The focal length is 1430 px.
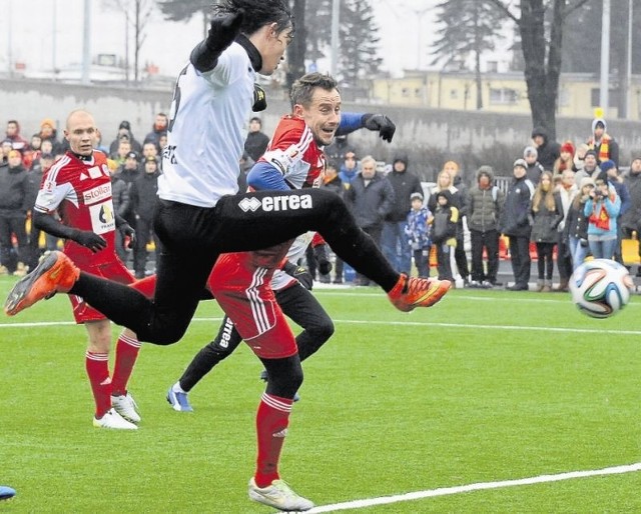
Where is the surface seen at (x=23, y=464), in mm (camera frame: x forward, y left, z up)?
(8352, 1729, -1210)

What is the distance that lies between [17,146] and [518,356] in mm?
14417

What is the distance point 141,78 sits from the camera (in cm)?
7819

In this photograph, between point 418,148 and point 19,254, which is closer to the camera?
point 19,254

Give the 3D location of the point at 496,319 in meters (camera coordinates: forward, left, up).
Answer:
(17.41, -2.13, -0.76)

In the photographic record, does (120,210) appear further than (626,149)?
No

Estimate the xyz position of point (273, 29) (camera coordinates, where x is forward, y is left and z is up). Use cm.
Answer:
(680, 22, 108)

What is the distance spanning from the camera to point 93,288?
7.23 m

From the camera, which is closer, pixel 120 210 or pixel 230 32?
pixel 230 32

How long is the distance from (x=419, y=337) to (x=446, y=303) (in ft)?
14.5

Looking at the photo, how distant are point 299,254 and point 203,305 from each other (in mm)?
9518

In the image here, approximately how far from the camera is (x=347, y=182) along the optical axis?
23609 millimetres

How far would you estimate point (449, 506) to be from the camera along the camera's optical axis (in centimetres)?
714

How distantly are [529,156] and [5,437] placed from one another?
1428 cm

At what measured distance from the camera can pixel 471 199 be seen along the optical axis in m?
22.5

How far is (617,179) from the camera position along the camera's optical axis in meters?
21.0

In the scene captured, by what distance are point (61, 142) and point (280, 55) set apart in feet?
66.4

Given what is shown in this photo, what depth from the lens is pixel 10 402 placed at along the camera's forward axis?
10719mm

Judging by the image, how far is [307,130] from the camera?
844 centimetres

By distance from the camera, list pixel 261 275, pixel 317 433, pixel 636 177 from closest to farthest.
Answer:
pixel 261 275, pixel 317 433, pixel 636 177

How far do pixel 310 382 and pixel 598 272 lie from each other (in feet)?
14.3

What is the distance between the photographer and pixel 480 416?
10141mm

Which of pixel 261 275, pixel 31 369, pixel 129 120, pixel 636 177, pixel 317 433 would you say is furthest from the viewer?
pixel 129 120
